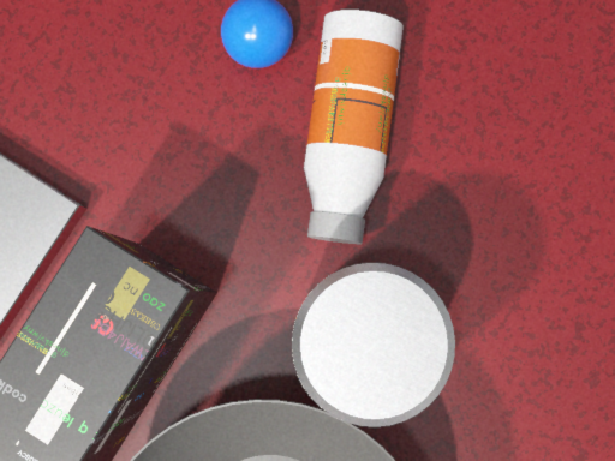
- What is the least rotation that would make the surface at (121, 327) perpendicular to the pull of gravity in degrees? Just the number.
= 0
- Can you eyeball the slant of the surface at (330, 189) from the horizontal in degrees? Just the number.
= 28
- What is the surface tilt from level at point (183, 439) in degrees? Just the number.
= 68
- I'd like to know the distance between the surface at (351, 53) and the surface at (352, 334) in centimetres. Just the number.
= 16.0
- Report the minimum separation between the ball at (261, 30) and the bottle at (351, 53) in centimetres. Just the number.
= 1.6
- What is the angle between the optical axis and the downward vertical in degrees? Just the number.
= 4
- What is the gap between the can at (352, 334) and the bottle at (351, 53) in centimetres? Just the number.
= 1.4
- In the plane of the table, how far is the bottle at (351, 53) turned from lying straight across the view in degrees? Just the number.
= 82
